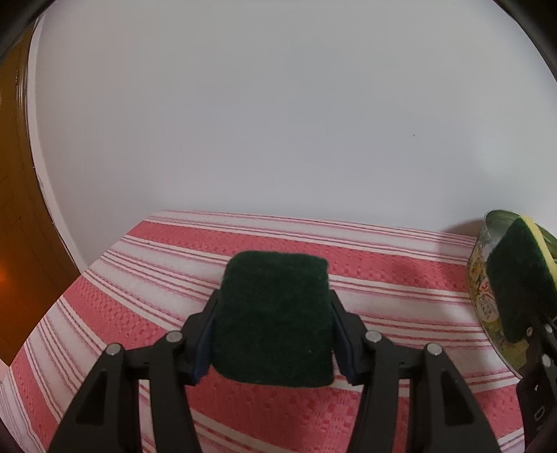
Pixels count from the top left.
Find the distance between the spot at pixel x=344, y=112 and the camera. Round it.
about 26 centimeters
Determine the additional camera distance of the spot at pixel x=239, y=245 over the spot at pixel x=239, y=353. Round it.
about 21 centimeters
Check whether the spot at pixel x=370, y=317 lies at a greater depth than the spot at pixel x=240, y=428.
yes
